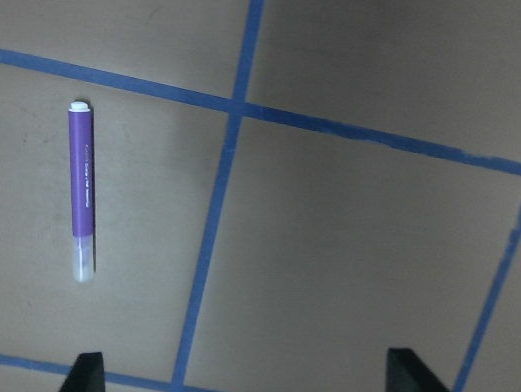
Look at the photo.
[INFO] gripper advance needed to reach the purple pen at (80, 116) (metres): 0.179
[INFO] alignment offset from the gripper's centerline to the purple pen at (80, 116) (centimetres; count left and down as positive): [10.3, -9.2]
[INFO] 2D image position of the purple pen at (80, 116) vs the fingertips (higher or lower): higher
